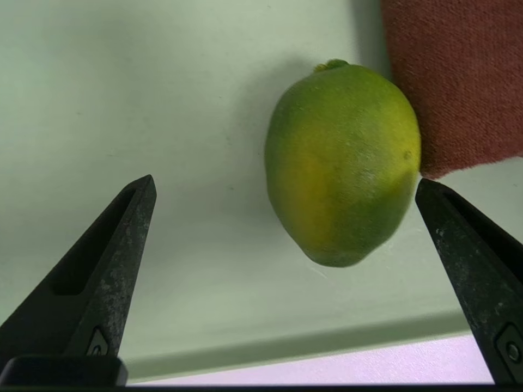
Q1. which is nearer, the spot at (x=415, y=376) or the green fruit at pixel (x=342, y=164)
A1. Closer: the green fruit at pixel (x=342, y=164)

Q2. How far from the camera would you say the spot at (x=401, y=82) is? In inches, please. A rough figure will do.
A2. Depth: 6 inches.

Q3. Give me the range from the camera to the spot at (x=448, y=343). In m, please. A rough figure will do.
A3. Around 0.20 meters.

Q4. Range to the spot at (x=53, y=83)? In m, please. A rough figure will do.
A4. The spot at (x=53, y=83) sits about 0.19 meters away.

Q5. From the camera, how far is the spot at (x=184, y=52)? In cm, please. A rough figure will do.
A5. 18 centimeters.

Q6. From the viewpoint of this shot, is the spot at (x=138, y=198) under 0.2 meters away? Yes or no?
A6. yes

